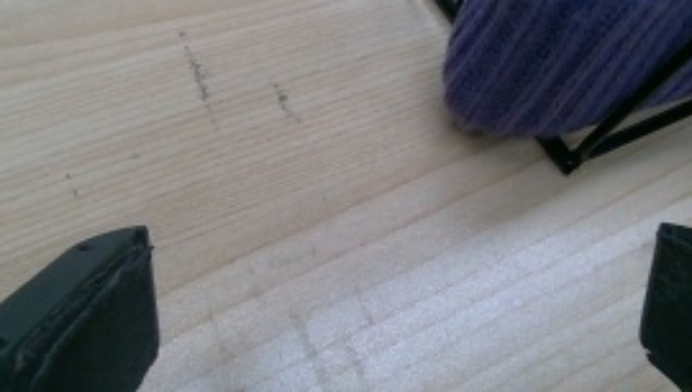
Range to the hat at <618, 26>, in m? It's roughly 0.112 m from the lens.
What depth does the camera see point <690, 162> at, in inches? Somewhere near 6.3 in.
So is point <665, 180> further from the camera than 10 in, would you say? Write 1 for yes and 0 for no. 0
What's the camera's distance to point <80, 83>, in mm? Approximately 170 mm.
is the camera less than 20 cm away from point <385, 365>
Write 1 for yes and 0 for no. 1
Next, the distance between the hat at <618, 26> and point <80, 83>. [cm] Straight line: 14.8 cm.
